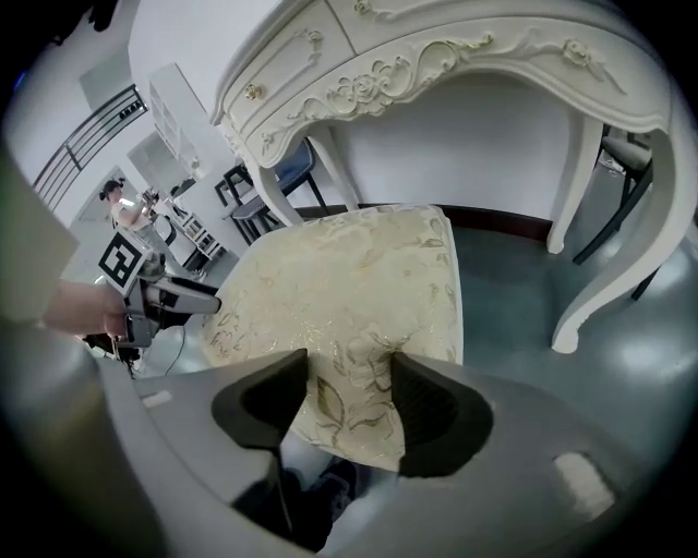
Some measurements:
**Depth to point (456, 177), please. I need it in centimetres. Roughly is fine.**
49 centimetres

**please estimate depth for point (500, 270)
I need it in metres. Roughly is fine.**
0.45 metres

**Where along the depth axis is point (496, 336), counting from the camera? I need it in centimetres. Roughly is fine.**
36 centimetres

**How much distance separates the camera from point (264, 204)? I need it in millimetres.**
541 millimetres

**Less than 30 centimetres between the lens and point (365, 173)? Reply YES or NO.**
NO

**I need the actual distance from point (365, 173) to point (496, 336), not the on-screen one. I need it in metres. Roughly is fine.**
0.80 metres

